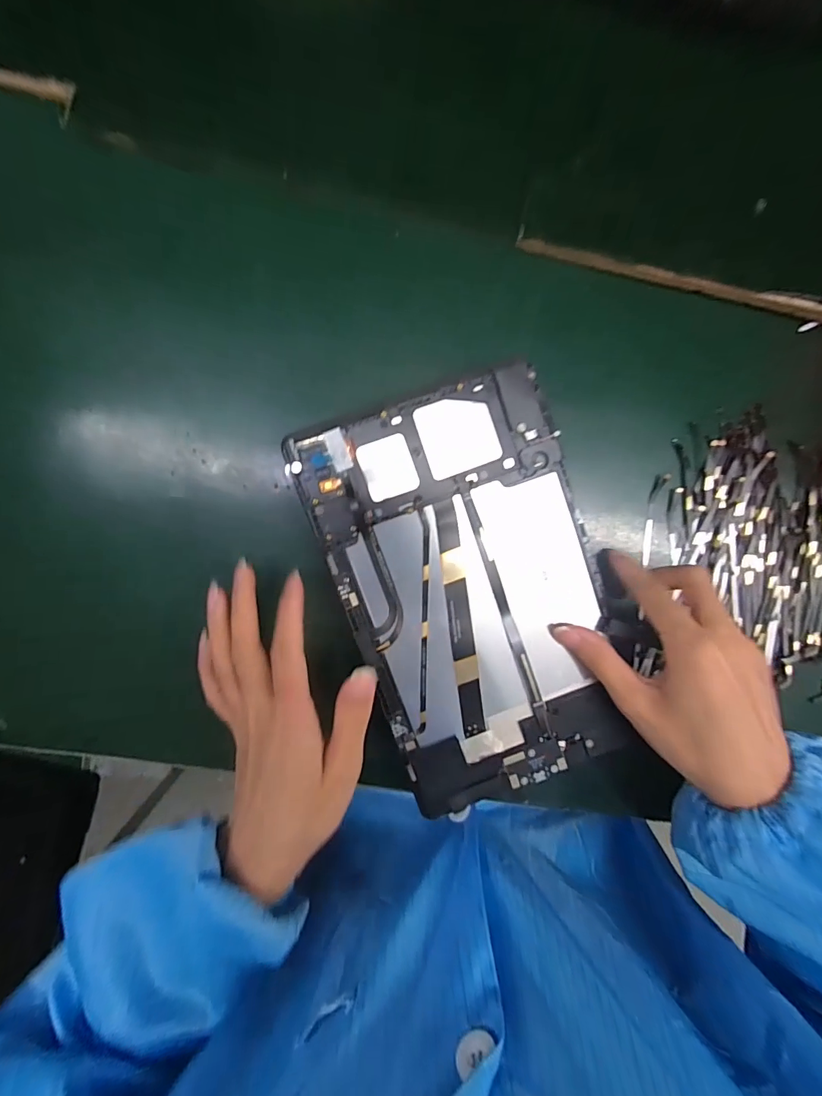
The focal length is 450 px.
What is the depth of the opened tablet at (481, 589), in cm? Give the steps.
Edge pixels: (405, 399), (557, 776)
True size ≈ 24.0 cm
Size in pixels = √((557 − 405)² + (776 − 399)²) = 406 px
Distance = focal length × true size ÷ size in pixels = 450 × 24.0 ÷ 406 = 26.6 cm
